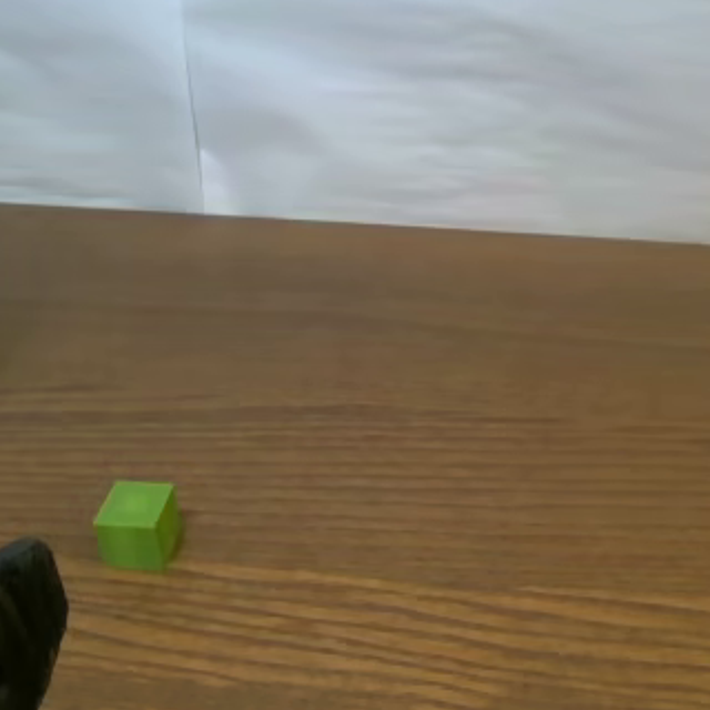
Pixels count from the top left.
The remaining forward travel before the fingers are even with the green cube is 162 mm.
To line the gripper up with the green cube, it needs to move 119 mm left.
